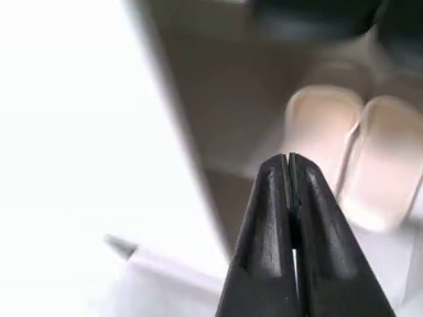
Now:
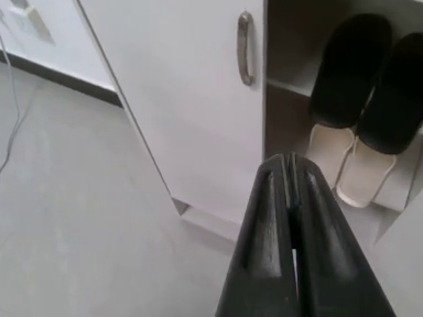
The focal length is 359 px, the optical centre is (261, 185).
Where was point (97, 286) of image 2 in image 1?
out of view
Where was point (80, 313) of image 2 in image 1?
out of view
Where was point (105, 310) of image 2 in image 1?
out of view
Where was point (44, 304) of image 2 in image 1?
out of view
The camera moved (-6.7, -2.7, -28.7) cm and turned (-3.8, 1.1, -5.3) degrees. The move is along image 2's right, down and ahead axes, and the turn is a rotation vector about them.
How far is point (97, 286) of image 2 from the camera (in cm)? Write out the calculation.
Same point in image 1: out of view, so can't triangulate
Estimated depth ~ 102.1 cm
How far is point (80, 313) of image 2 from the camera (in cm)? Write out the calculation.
Same point in image 1: out of view, so can't triangulate
Estimated depth ~ 99.8 cm
